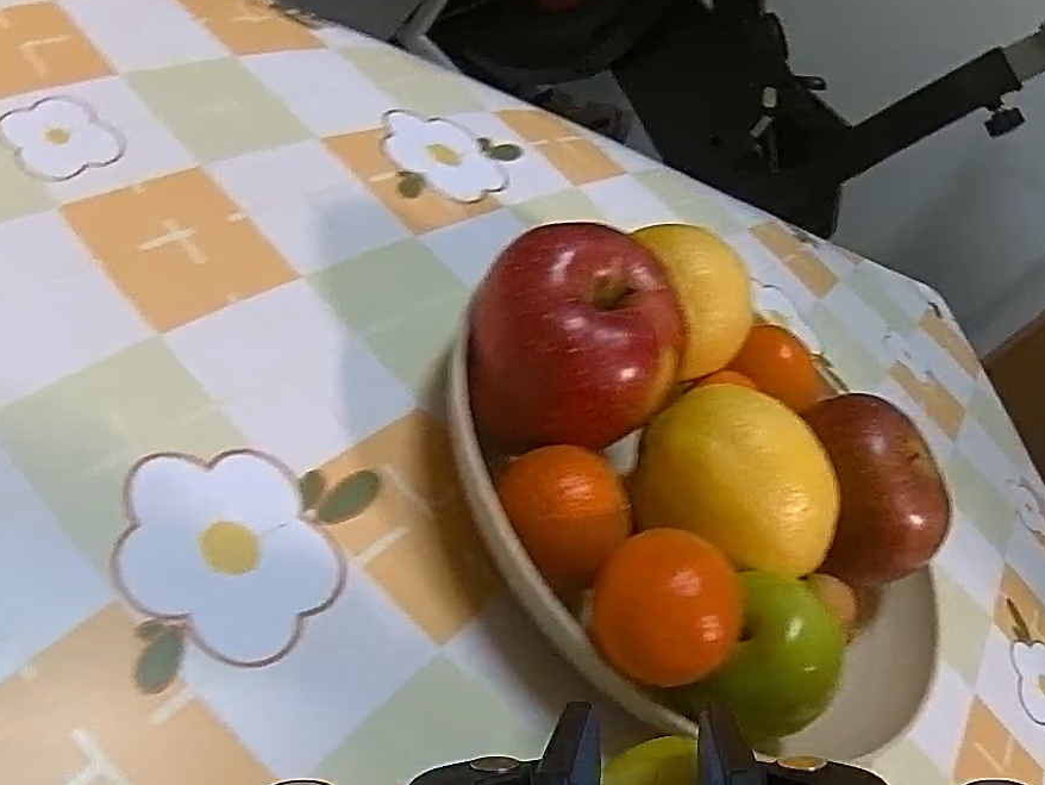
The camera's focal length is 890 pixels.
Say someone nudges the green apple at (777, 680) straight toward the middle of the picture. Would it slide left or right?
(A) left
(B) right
A

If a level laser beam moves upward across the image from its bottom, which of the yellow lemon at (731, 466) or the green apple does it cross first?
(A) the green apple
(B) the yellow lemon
A

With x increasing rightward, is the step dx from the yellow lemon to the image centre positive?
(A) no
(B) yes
A

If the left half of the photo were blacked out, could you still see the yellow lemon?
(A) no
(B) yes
B

